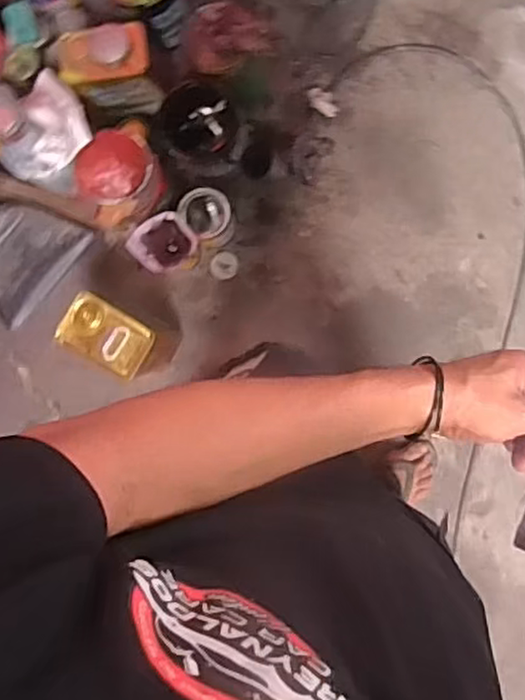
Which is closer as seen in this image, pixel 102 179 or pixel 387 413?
pixel 387 413

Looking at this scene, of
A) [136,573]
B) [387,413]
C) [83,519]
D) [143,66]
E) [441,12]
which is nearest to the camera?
[136,573]

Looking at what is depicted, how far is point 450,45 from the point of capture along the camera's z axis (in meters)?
1.35

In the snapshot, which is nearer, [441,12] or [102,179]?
[102,179]

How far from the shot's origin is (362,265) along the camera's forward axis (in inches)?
55.45

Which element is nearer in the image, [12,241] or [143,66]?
[143,66]

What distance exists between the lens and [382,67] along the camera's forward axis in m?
1.36

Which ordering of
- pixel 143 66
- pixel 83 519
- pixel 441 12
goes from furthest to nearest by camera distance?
pixel 441 12 > pixel 143 66 > pixel 83 519

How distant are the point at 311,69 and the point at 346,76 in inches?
3.84

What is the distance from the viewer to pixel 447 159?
4.476 ft

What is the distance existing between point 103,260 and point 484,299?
0.85m

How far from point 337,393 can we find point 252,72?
1.15 m

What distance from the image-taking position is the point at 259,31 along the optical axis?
3.862 ft

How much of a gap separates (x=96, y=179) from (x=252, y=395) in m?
0.94

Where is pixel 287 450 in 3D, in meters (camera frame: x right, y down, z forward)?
(0.018, 0.062, 0.418)

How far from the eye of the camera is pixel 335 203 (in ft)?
4.62

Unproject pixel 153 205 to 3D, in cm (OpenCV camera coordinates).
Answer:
(-21.1, -28.9, 125.9)

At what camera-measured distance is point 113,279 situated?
4.780 feet

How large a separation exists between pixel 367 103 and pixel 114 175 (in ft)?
1.88

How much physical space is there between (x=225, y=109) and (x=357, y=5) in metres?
0.41

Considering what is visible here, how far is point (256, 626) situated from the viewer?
0.841 feet

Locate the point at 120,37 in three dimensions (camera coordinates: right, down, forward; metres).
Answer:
(-0.262, -0.585, 1.159)

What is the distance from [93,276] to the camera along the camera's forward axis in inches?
58.91
